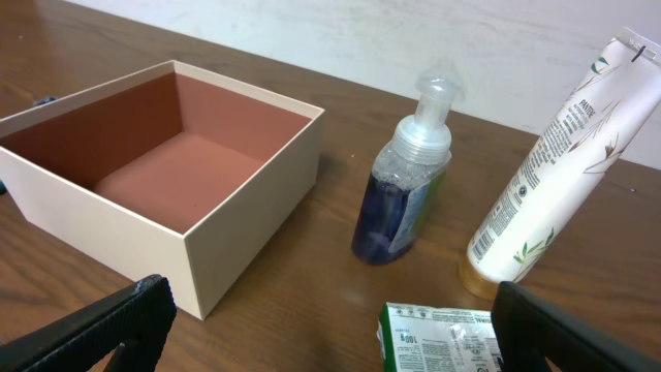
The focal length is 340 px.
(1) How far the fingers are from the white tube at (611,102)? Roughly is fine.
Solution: 21 cm
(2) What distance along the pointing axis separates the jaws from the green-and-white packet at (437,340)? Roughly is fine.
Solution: 9 cm
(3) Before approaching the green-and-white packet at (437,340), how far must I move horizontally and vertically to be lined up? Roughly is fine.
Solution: 7 cm right, then 12 cm down
